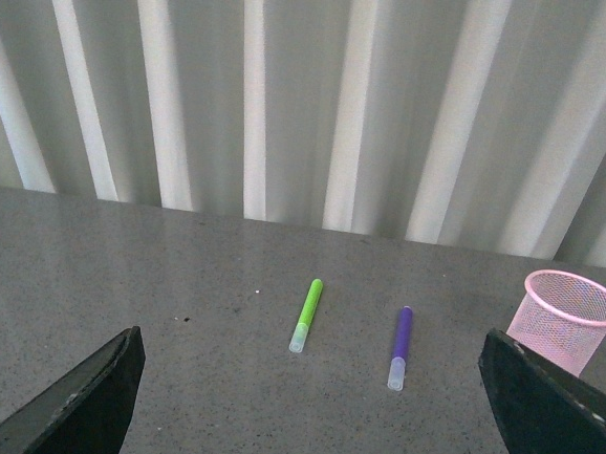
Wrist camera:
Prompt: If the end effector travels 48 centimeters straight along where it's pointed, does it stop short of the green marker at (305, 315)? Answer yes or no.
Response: No

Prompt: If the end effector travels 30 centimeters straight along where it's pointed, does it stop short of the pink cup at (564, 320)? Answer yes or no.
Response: No

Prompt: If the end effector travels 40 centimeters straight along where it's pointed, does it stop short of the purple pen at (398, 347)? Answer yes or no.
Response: No

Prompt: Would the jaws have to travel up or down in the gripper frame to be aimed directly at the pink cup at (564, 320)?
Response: Down

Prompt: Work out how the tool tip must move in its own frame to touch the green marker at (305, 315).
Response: Right 35 millimeters, down 250 millimeters, forward 335 millimeters

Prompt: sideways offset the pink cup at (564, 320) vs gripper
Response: Right 277 millimeters

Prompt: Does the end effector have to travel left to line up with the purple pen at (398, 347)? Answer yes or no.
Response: No

